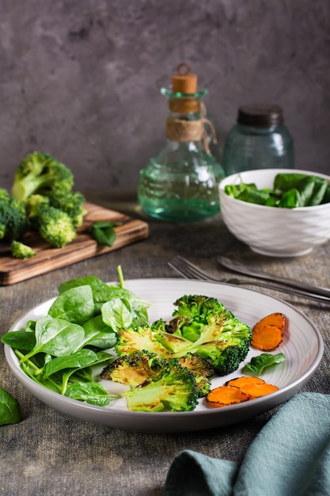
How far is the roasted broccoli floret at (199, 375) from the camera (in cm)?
89.0
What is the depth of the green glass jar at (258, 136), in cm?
142.7
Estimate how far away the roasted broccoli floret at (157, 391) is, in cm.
84.3
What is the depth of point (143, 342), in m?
0.911
